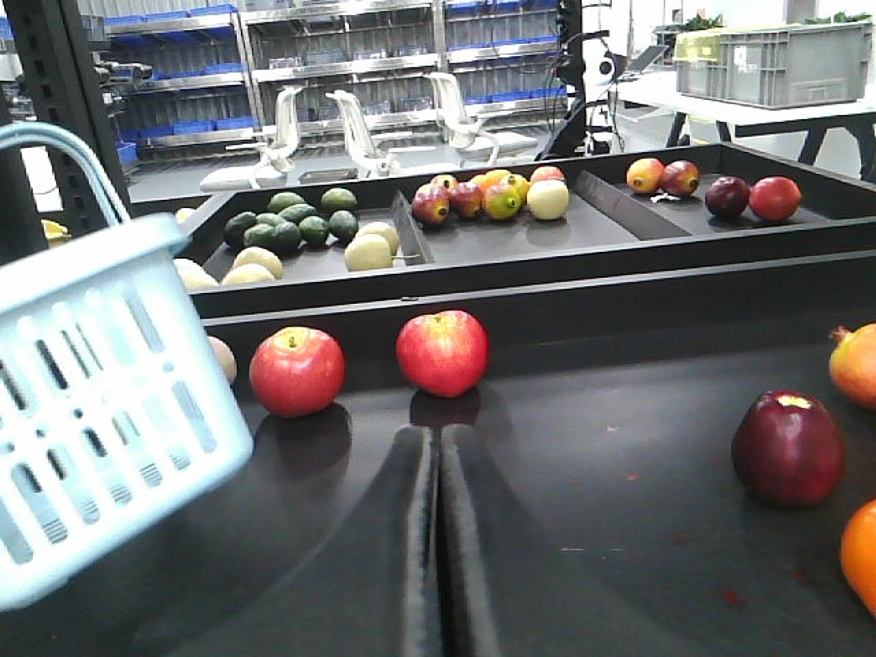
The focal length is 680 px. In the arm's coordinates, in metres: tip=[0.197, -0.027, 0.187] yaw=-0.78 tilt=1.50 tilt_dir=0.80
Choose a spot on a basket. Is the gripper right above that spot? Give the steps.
Basket: pixel (151, 430)
Going straight down, the gripper lands: below the image
Error right in the image ≈ -0.170 m
Error up in the image ≈ 0.230 m
Image right, in the arm's axes = (cos(yaw), sin(yaw)) = (cos(-0.78), sin(-0.78)) = (0.711, -0.703)
Image up, in the arm's axes = (-sin(yaw), cos(yaw)) = (0.703, 0.711)
Move = error right * image right + error up * image up = -0.170 * (0.711, -0.703) + 0.230 * (0.703, 0.711) = (0.041, 0.283) m
Goal = tip + move = (0.197, -0.027) + (0.041, 0.283) = (0.238, 0.256) m
Distance to move = sqrt(0.041^2 + 0.283^2) = 0.286 m
Lined up (within 0.02 m)? 0.286 >= 0.02, so no
